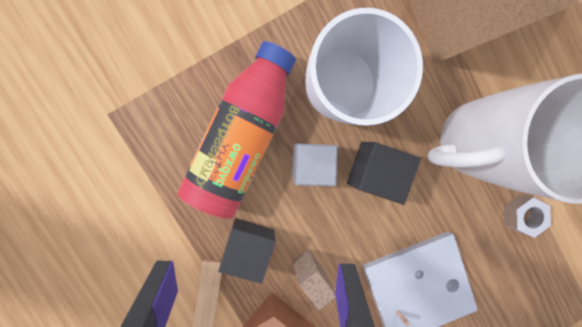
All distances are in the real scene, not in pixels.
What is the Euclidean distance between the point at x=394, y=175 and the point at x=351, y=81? ~91 mm
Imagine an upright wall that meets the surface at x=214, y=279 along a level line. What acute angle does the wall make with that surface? ~90°
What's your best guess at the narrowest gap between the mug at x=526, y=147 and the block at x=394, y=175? ~6 mm
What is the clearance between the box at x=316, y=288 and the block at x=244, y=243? ~25 mm
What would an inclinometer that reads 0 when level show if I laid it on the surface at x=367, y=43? ~84°
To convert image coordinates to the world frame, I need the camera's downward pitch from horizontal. ~83°
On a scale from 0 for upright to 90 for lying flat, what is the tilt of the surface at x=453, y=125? ~6°
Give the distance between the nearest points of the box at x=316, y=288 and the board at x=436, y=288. ~35 mm
